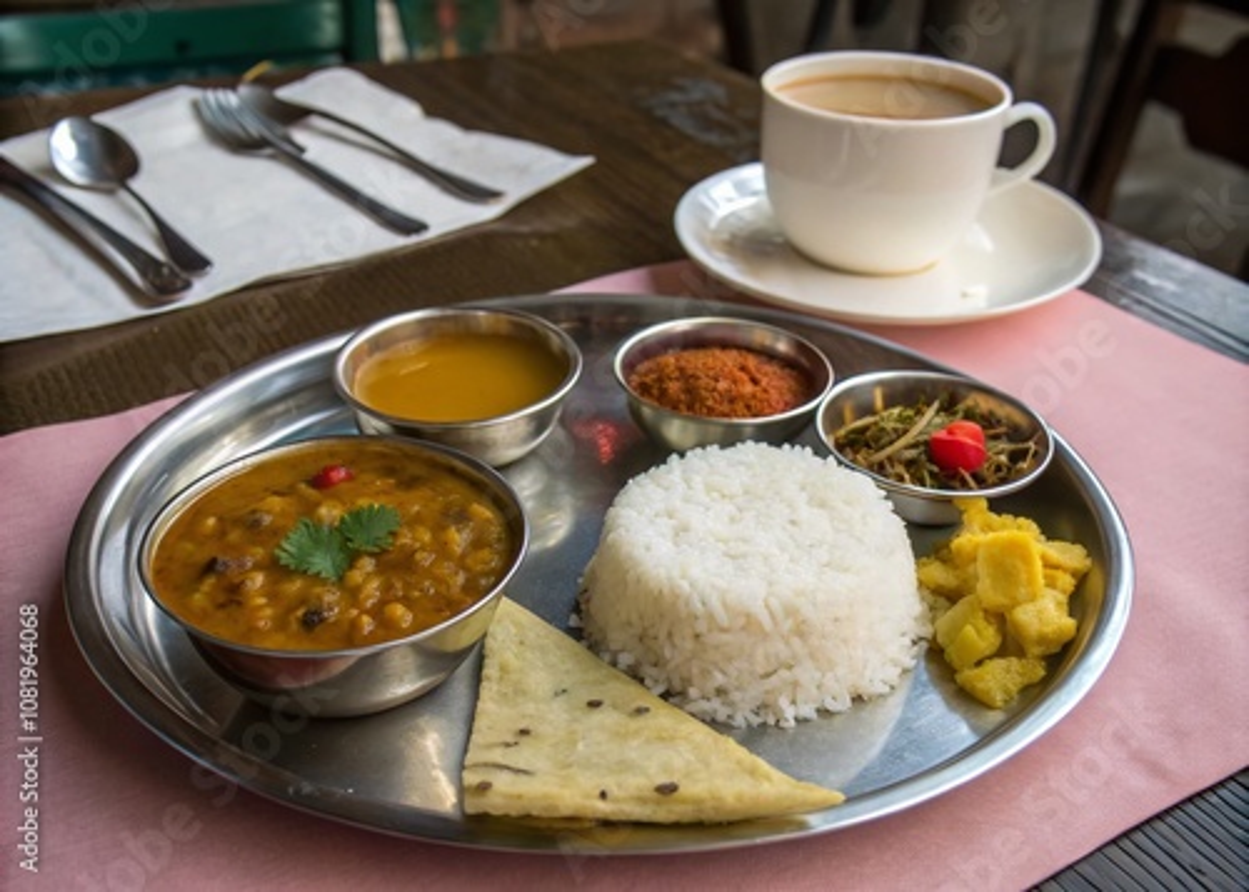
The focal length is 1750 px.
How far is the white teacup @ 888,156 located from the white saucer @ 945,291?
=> 6.7 cm
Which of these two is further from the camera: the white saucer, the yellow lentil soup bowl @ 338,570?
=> The white saucer is deeper.
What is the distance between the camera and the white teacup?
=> I'd estimate 63.5 cm.
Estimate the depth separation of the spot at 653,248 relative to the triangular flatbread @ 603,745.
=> Just about 26.4 cm.
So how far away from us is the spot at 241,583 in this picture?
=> I'd say 48.3 cm.
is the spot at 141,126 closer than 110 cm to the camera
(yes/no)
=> Yes.
